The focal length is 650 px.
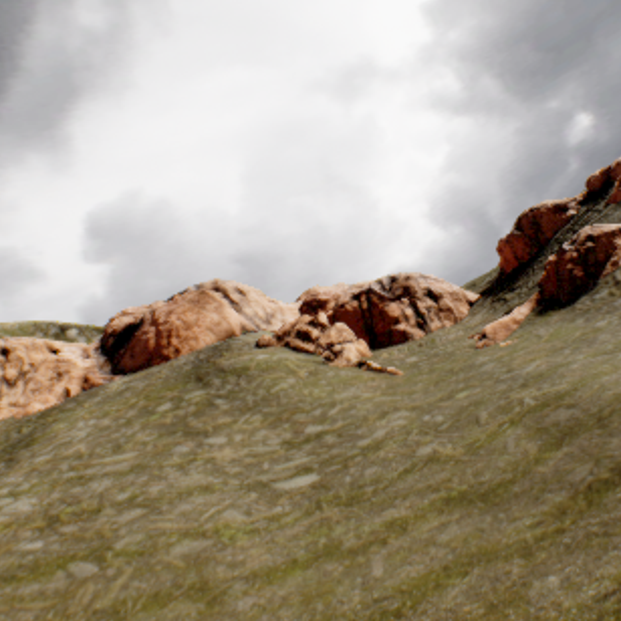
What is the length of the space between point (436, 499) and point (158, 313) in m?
39.1

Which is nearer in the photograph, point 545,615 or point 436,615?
point 545,615

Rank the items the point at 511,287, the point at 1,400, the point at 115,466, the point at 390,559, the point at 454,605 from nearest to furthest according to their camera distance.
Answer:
the point at 454,605, the point at 390,559, the point at 115,466, the point at 511,287, the point at 1,400

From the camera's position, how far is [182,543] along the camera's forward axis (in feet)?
60.1

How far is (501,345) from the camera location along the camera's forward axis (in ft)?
99.3

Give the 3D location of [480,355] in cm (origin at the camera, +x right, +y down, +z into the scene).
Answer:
(788, 194, 2956)

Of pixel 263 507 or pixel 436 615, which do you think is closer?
pixel 436 615

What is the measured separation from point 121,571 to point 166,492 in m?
4.85

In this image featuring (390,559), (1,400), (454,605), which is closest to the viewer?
(454,605)

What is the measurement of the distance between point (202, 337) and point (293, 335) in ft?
33.8

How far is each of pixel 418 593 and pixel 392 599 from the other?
0.50 meters

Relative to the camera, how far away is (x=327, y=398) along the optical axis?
2904 centimetres

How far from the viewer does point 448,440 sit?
19.4m

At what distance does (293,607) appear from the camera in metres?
13.4

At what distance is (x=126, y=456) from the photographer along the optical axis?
89.4ft

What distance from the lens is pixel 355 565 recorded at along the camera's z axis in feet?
46.2

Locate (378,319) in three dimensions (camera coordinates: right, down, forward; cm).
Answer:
(473, 39, 4398)

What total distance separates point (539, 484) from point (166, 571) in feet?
29.3

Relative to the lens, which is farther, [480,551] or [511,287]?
[511,287]

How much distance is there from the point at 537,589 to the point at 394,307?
113ft

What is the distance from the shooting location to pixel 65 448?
1207 inches

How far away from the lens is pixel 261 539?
17.5m

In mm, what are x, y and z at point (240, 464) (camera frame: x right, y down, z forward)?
(-2211, 5044, 23804)
